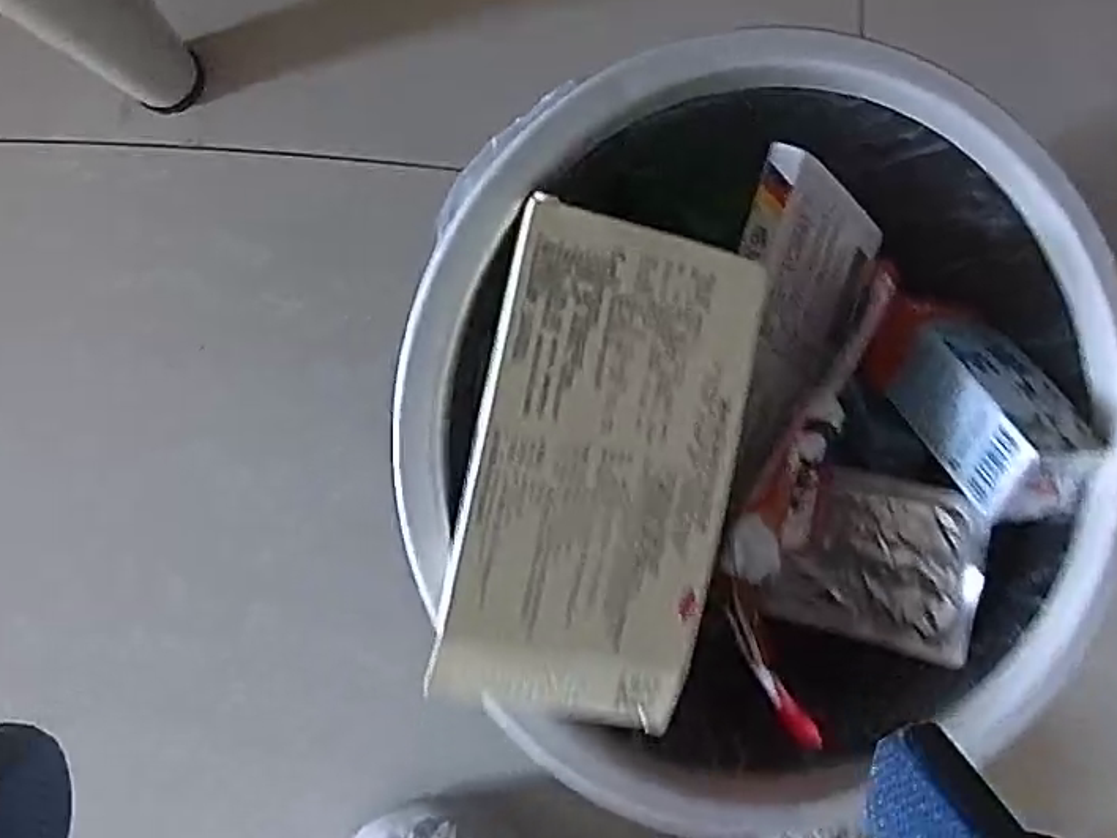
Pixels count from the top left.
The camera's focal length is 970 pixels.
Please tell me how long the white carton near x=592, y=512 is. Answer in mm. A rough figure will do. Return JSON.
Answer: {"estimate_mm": 137}
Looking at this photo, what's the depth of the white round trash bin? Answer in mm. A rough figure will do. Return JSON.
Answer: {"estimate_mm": 301}
